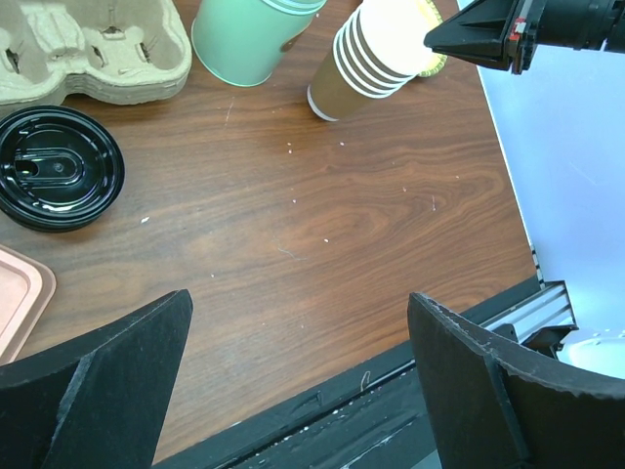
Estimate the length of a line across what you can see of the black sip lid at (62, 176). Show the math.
Physical size: about 9.7 cm
Endpoints: (62, 107), (62, 231)
Apparent size = 231 - 107 = 124 px
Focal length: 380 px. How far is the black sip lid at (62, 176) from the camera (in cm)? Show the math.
Depth = focal length * physical size / apparent size = 380 * 9.7 / 124 = 29.7 cm
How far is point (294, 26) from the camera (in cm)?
37.2
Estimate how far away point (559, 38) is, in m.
0.338
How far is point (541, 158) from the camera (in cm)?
72.8
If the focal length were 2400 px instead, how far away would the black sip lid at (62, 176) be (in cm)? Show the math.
Depth = focal length * physical size / apparent size = 2400 * 9.7 / 124 = 187.7 cm
